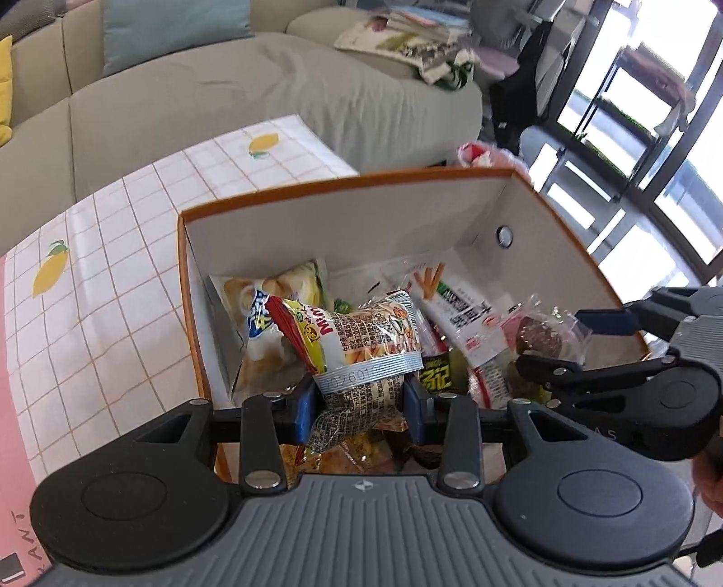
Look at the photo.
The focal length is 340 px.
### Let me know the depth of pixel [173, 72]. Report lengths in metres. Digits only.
0.525

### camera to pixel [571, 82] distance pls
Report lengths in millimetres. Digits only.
1370

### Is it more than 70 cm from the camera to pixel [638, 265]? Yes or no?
yes

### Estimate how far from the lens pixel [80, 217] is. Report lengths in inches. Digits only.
12.3

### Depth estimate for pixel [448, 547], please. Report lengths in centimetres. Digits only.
4.3

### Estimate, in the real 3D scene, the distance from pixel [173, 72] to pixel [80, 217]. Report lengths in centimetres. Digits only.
45.5

